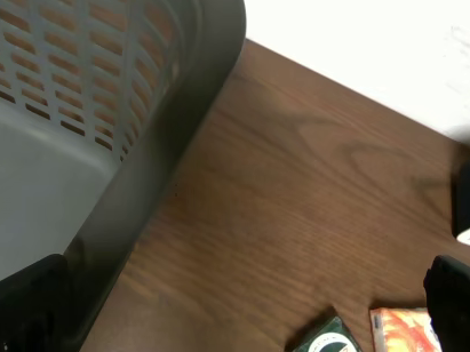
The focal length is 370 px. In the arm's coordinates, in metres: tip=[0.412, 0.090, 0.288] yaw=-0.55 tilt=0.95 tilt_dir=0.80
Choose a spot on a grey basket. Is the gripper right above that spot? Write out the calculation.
Grey basket: at (49, 38)
Where the gripper would land: (150, 316)
Offset right in the image ≈ -0.102 m
Offset up in the image ≈ 0.170 m
Image right, in the arm's axes = (cos(yaw), sin(yaw)) = (cos(-0.55), sin(-0.55)) = (0.853, -0.523)
Image up, in the arm's axes = (-sin(yaw), cos(yaw)) = (0.523, 0.853)
Move = offset right × image right + offset up × image up = -0.102 × (0.853, -0.523) + 0.170 × (0.523, 0.853) = (0.002, 0.198) m
Goal = tip + move = (0.412, 0.090) + (0.002, 0.198) = (0.414, 0.288) m
Length of the move = √(0.002² + 0.198²) = 0.198 m
Lined up (within 0.02 m)? 0.198 ≥ 0.02, so no
